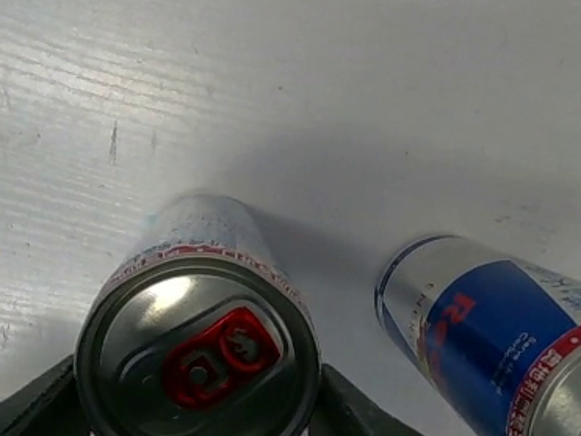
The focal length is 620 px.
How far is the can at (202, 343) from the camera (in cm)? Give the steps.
True size ≈ 5.0 cm
Endpoints: (88, 414), (294, 287)
Apparent size = √((294 - 88)² + (414 - 287)²) = 242 px
Depth = focal length · true size / apparent size = 620 · 5.0 / 242 = 12.8 cm
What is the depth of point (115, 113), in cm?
24.1
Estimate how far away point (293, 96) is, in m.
0.240
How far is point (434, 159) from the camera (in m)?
0.247
